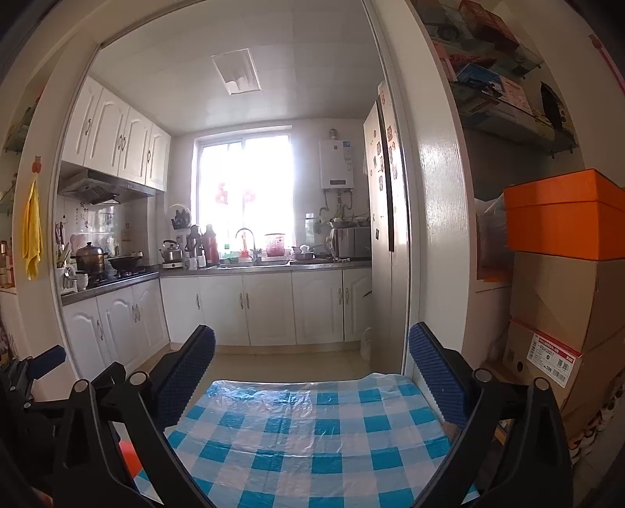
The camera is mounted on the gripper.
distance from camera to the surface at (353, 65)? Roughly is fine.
1.4 m
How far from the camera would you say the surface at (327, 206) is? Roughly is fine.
2.4 m
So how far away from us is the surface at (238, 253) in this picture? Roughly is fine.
2.5 m
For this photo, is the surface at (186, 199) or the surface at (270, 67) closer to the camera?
The surface at (270, 67)
